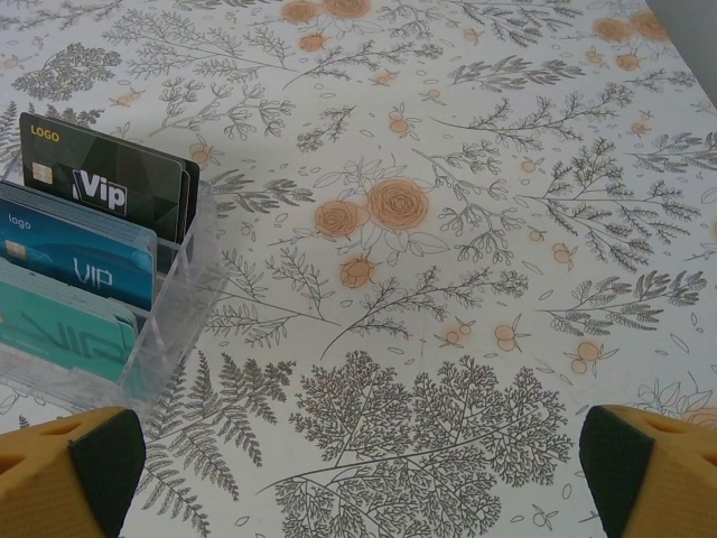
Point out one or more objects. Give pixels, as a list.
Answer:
- clear stand [169, 303]

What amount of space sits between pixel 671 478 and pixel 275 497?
188 mm

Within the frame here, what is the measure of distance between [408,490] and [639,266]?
197mm

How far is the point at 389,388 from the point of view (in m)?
0.24

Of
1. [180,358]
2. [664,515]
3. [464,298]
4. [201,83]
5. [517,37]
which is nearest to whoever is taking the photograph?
[664,515]

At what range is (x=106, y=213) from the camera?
0.707 feet

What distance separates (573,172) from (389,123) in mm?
133

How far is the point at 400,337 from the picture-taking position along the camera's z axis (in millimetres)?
250

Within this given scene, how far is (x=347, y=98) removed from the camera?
1.067 feet

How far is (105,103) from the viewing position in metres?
0.32

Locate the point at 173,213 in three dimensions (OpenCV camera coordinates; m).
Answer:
(-0.088, -0.026, 0.207)

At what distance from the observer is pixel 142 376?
0.21 metres

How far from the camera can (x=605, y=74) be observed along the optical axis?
347 millimetres

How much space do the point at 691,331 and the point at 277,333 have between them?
243 mm

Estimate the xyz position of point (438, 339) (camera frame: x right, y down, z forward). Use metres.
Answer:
(0.045, 0.040, 0.250)

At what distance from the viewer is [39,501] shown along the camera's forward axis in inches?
2.60

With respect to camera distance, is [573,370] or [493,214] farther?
[493,214]

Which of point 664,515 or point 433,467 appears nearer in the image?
point 664,515
